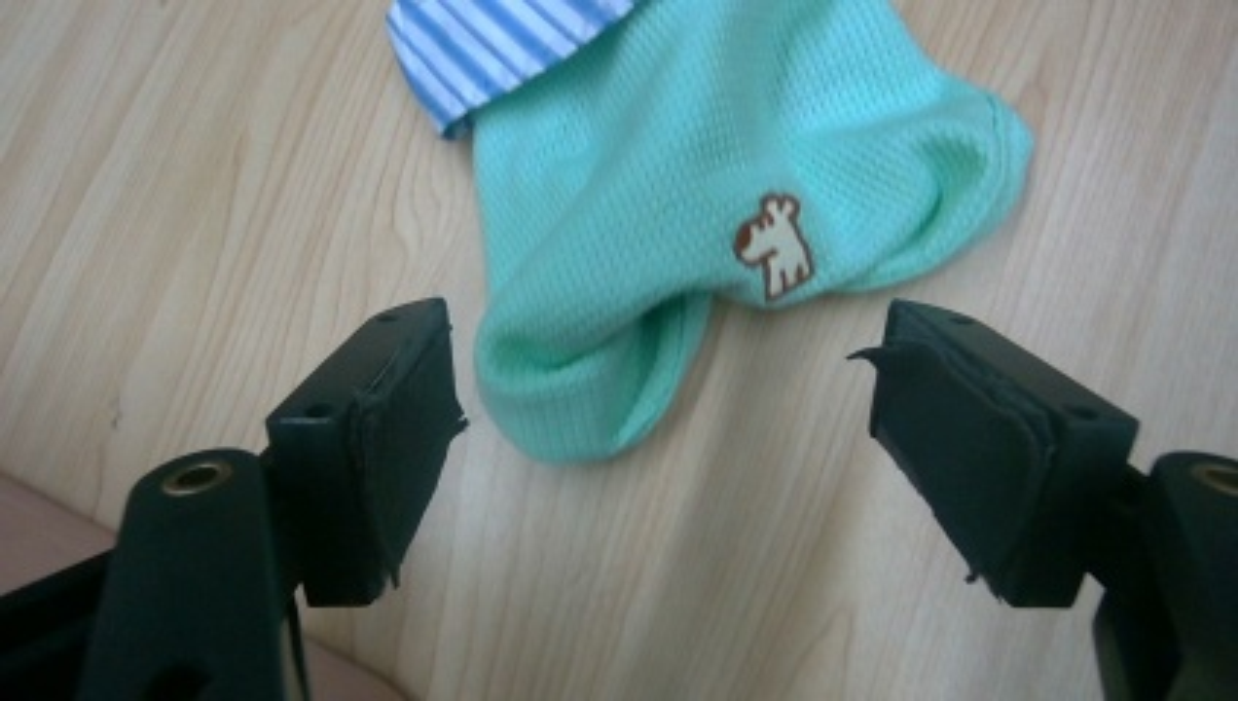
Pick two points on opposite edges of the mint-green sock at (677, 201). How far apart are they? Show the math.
Actual size: about 13.3 cm
Edges: (482, 317), (927, 55)
Size in the image = sqrt((927 - 482)^2 + (317 - 55)^2) = 516 px
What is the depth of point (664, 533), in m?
0.164
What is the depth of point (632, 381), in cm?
16.0
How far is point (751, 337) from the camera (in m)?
0.168
